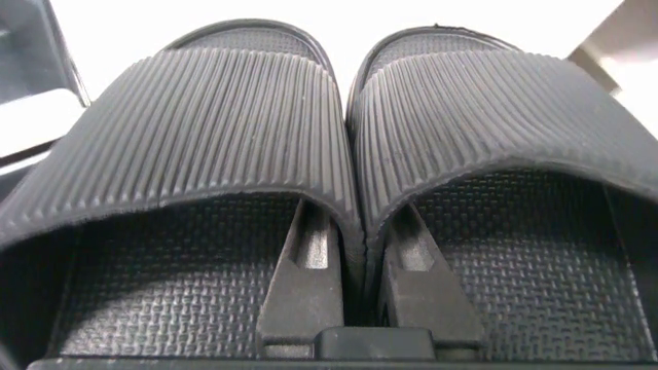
the spot at (257,32) depth: 17.4 cm
